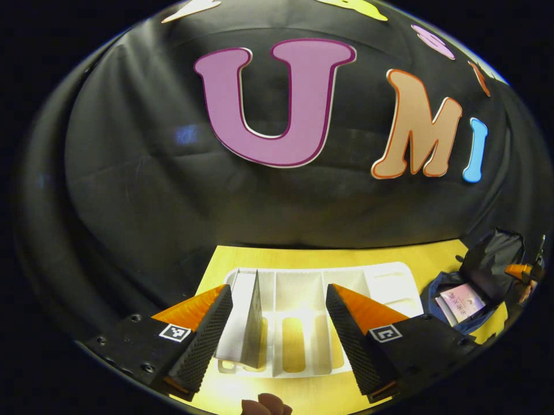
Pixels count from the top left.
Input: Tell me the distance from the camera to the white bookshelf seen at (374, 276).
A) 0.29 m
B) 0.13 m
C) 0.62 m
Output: A)
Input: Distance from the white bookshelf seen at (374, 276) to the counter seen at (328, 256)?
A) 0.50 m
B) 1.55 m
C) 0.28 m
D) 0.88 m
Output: C)
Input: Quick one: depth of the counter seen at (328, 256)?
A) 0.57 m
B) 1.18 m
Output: A)
